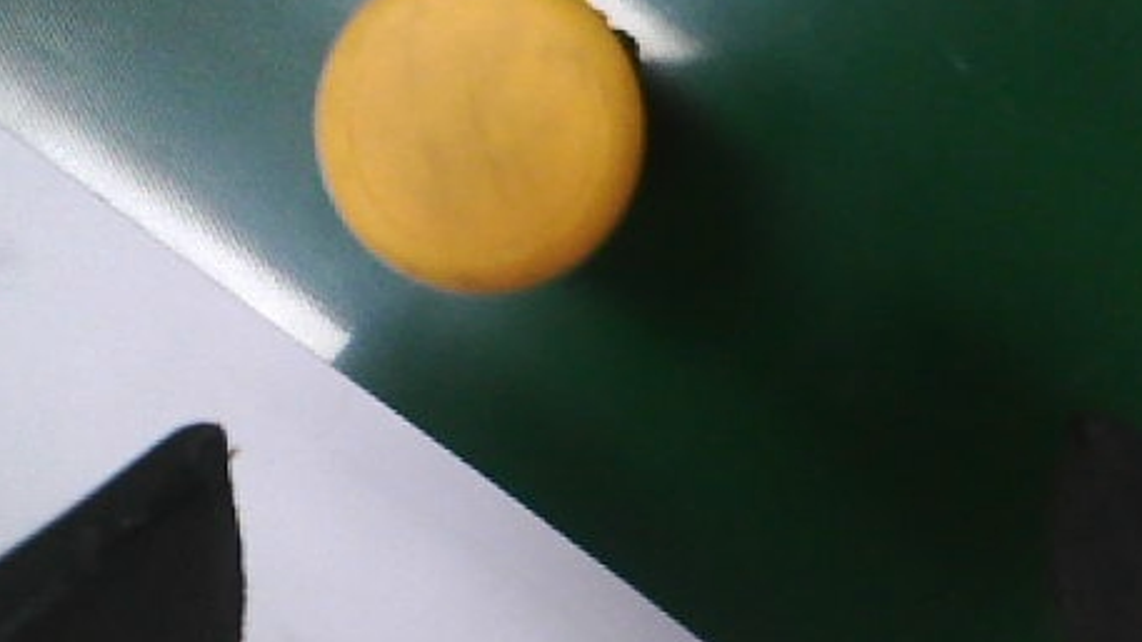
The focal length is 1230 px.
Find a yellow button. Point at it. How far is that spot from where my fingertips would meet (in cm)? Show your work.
Where the fingertips would meet: at (678, 518), depth ≈ 11.7 cm
Yellow button: at (481, 98), depth ≈ 13.3 cm
Ahead = object depth - fingertip depth = 13.3 - 11.7 = 1.6 cm
Right of the fingertips ≈ -2.1 cm
Down from the fingertips ≈ -4.1 cm
Straight-line distance = √(ahead² + right² + down²) = √(1.6² + (-2.1)² + (-4.1)²) = 4.9 cm
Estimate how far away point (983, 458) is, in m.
0.216
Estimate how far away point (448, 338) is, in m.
0.216
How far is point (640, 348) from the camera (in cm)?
21.6
